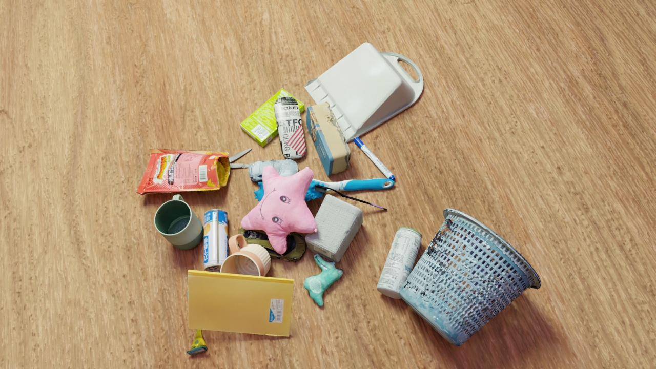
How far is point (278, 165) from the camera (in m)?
1.121
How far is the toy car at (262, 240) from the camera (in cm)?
105.4
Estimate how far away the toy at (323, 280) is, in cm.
101.2
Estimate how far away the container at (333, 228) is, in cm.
103.2
